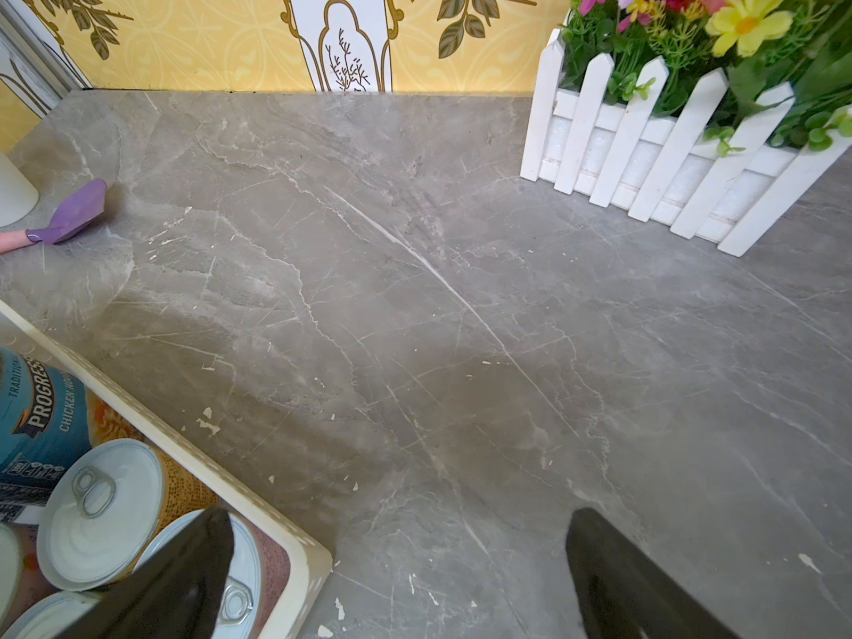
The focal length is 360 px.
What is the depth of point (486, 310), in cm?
31.5
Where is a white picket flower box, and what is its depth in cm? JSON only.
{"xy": [639, 161], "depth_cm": 30.3}
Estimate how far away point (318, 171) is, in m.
0.43
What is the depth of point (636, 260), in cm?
31.9
